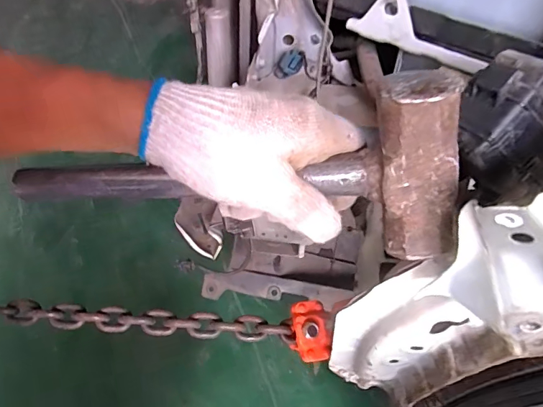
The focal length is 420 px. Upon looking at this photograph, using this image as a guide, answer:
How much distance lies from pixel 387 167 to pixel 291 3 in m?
0.36

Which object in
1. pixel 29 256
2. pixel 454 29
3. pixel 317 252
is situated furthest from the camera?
pixel 29 256

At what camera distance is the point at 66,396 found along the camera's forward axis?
2.765 feet

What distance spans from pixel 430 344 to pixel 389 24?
30.5 cm

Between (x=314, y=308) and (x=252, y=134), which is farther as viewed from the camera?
(x=314, y=308)

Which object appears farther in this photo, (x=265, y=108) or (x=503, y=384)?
(x=503, y=384)

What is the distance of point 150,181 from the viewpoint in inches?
11.27

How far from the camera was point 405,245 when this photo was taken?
26.4 centimetres

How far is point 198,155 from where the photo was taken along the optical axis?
0.23 metres

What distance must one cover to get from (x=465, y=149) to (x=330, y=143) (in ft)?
0.39

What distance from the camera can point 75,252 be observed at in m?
1.06

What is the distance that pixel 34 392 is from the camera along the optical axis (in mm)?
828

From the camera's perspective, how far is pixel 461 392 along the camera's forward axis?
0.45 meters

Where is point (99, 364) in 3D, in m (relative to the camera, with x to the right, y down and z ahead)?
(-0.389, 0.363, 0.894)

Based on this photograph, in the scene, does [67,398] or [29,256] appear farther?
[29,256]

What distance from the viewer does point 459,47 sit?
0.40 metres

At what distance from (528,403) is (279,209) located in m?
0.31

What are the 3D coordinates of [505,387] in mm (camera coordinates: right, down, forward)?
(210, 169, 411)

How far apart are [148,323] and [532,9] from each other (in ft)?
1.47

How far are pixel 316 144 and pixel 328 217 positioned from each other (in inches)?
1.83

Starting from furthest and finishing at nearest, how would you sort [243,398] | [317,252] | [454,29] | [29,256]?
[29,256], [317,252], [243,398], [454,29]

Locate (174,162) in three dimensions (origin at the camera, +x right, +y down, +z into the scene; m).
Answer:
(-0.056, -0.024, 0.231)

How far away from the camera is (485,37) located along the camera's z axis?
0.39 meters
